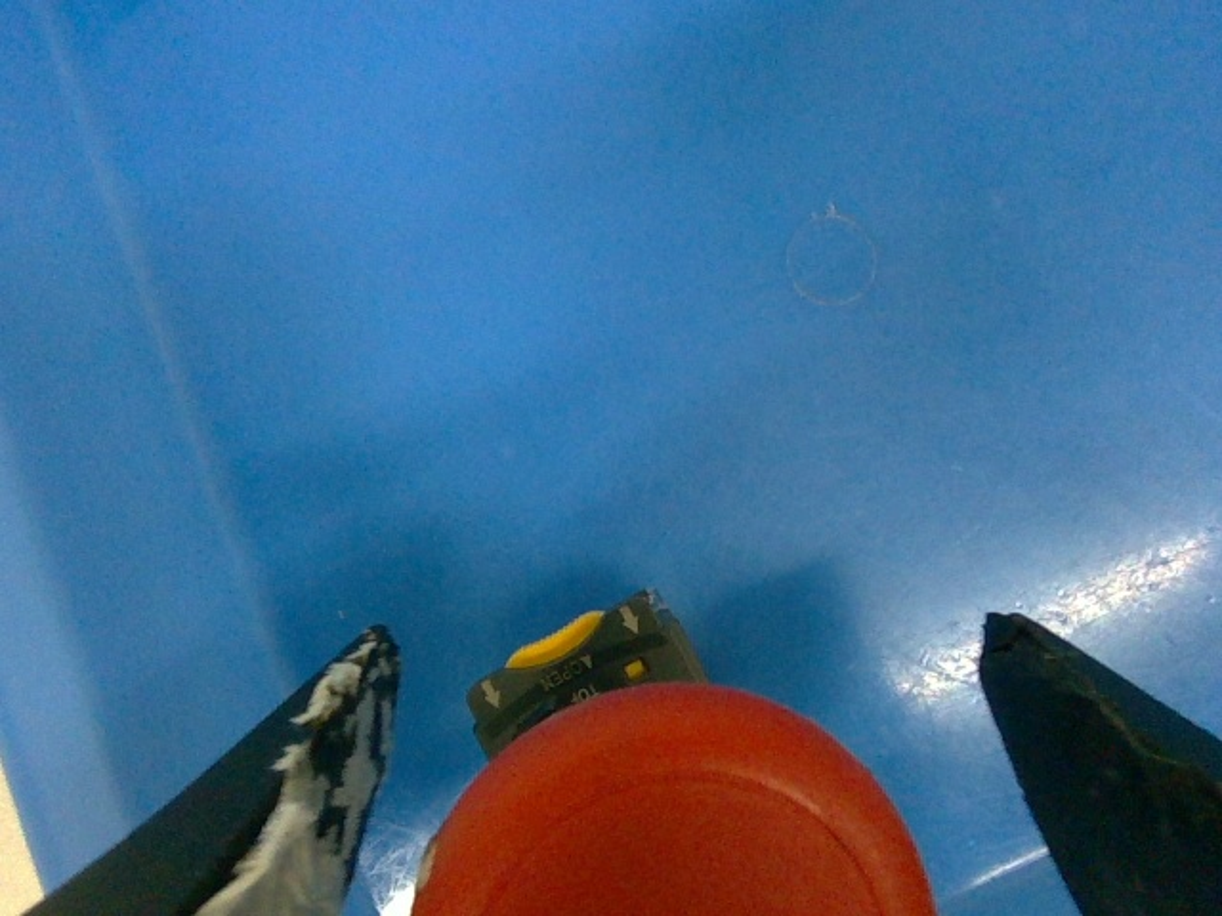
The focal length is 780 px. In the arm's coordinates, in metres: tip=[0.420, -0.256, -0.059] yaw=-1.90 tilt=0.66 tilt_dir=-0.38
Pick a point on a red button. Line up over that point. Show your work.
Red button: pixel (669, 811)
Spot straight below the gripper: (699, 657)
Gap right in the picture ~ -0.007 m
Gap up in the picture ~ -0.009 m
Picture right, in the arm's axes = (cos(yaw), sin(yaw)) = (cos(-1.90), sin(-1.90)) = (-0.323, -0.946)
Picture up, in the arm's axes = (-sin(yaw), cos(yaw)) = (0.946, -0.323)
Move = gap right * picture right + gap up * picture up = -0.007 * (-0.323, -0.946) + (-0.009) * (0.946, -0.323) = (-0.006, 0.010) m
New position = tip + move = (0.420, -0.256) + (-0.006, 0.010) = (0.414, -0.246) m
Length of the move = sqrt((-0.006)**2 + 0.010**2) = 0.012 m
Lined up already (within 0.02 m)? 0.012 < 0.02, so yes
